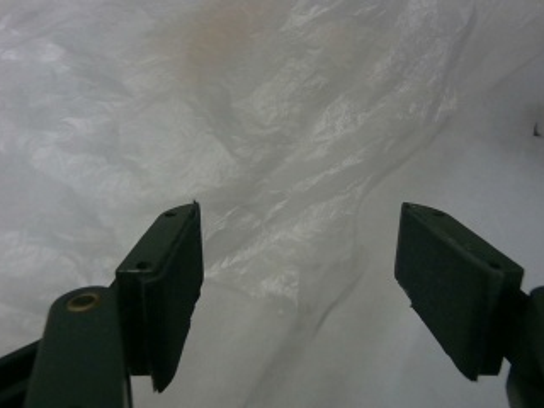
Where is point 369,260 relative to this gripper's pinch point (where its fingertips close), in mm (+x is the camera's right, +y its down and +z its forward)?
(36, 18, 55)

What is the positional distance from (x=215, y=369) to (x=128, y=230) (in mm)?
86

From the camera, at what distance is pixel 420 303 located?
3.64 inches

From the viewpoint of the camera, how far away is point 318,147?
20.6cm

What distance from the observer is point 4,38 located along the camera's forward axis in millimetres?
310

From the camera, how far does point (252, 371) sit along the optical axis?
0.492 ft

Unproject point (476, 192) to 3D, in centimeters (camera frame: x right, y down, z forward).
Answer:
(10.0, -0.5, 18.0)

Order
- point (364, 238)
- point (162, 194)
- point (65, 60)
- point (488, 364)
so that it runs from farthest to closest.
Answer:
point (65, 60)
point (162, 194)
point (364, 238)
point (488, 364)

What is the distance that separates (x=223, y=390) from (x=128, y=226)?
0.315 feet

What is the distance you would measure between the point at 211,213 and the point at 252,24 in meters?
0.160

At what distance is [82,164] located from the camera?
0.724 ft

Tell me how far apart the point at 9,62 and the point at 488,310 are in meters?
0.356

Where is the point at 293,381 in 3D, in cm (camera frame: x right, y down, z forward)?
(0.8, 7.1, 14.6)

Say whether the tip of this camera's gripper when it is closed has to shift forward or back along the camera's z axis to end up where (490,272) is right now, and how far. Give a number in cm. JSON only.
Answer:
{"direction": "back", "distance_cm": 4.5}

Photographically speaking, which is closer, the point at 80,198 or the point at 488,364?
the point at 488,364

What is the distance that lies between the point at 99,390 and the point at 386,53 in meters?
0.248

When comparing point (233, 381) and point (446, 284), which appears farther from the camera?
point (233, 381)

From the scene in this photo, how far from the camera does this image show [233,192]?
19.7 cm

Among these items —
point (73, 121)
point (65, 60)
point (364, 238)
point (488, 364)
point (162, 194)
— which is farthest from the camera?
point (65, 60)

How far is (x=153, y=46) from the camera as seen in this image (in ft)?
0.892

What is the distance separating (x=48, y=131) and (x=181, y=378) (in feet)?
0.600

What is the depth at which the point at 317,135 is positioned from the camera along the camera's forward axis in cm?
21.1

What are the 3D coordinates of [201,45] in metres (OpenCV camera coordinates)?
(-0.051, -0.115, 0.267)

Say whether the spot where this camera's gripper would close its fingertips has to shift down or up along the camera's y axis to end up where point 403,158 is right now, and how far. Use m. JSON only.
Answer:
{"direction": "up", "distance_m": 0.032}

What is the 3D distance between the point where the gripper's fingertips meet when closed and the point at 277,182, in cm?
8.6

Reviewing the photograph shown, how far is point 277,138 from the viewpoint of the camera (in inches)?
8.39

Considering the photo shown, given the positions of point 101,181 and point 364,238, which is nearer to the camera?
point 364,238
